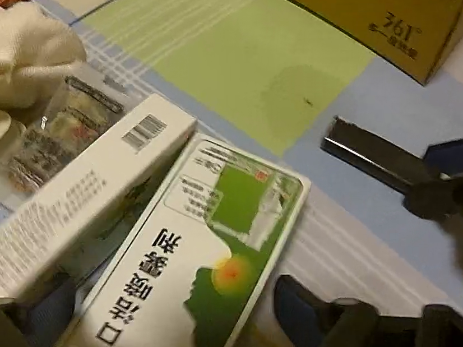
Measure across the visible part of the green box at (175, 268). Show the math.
True size ~ 5.4 cm
Endpoints: (125, 239), (250, 313)
Apparent size = sqrt((250 - 125)**2 + (313 - 239)**2) = 145 px
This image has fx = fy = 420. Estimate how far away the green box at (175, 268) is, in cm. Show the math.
Distance from the camera = focal length * true size / apparent size = 420 * 5.4 / 145 = 15.6 cm
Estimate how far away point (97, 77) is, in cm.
21.8
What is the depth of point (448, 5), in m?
0.183
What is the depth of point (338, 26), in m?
0.264
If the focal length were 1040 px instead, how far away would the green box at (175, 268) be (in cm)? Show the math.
Distance from the camera = focal length * true size / apparent size = 1040 * 5.4 / 145 = 38.7 cm
